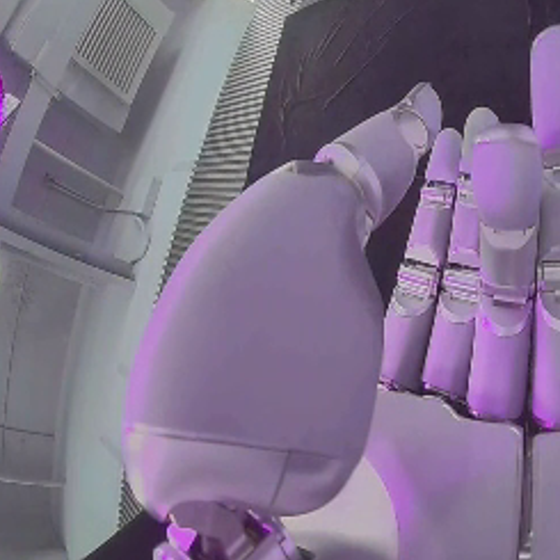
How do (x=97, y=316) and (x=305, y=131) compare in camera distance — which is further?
(x=97, y=316)

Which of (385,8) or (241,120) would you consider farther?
(241,120)

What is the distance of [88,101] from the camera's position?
1618mm

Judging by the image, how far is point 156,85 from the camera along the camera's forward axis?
6.015 ft

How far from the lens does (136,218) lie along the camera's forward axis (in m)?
1.692

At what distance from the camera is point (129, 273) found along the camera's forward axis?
1674 millimetres

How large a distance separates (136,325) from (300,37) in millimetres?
1350

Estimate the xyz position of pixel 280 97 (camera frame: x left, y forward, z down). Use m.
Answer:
(0.018, 1.153, -0.576)

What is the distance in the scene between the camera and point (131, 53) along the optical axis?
1.662 meters

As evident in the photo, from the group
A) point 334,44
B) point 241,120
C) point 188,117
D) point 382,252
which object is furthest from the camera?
point 188,117

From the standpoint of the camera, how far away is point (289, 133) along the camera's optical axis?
1.076m

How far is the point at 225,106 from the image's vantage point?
1.385m

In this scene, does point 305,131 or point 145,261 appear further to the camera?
point 145,261

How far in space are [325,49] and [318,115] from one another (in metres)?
0.263

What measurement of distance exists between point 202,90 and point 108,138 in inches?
27.18

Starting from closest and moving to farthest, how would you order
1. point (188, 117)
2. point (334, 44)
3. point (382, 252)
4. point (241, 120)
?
1. point (382, 252)
2. point (334, 44)
3. point (241, 120)
4. point (188, 117)

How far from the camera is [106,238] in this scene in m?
1.857

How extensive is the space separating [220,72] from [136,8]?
0.781 m

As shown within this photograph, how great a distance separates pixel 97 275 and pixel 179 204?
0.666m

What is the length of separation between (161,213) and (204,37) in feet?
3.174

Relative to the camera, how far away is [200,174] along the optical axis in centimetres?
139.7

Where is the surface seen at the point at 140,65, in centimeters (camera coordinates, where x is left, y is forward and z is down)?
(94.2, 171.7, -102.2)

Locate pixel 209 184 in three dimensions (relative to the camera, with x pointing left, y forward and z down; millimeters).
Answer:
(317, 1337, -325)
